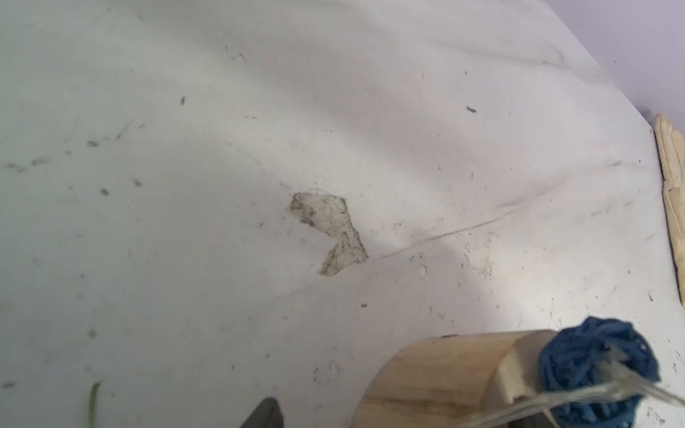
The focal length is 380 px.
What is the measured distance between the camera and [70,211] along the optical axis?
10.4cm

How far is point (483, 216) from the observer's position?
191 millimetres

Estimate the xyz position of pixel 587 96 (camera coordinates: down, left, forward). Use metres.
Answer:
(-0.104, -0.231, 0.328)

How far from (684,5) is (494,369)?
443 mm

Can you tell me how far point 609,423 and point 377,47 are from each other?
0.533ft

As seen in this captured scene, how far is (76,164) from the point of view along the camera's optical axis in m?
0.107

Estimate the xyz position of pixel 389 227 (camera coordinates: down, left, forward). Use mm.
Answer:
(5, -20, 155)

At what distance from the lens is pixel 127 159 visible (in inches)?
4.45

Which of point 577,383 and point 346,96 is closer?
point 577,383

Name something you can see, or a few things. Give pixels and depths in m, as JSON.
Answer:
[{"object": "blue ball", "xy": [572, 358], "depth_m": 0.089}]

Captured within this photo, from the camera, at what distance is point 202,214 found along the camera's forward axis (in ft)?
0.391

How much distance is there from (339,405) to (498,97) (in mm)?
194

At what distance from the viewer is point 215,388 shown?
0.356 ft

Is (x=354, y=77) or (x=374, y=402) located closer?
(x=374, y=402)

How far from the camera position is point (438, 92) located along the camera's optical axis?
199 millimetres

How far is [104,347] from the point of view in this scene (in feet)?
0.328

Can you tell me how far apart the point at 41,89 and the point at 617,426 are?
158 mm

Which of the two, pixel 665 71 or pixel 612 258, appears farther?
pixel 665 71
